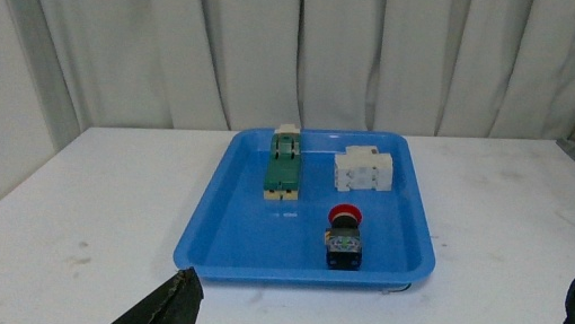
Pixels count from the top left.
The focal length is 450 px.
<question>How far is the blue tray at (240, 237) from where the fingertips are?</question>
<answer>~44 centimetres.</answer>
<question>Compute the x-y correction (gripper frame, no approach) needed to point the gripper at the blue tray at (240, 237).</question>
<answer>12 centimetres left / 25 centimetres down.</answer>
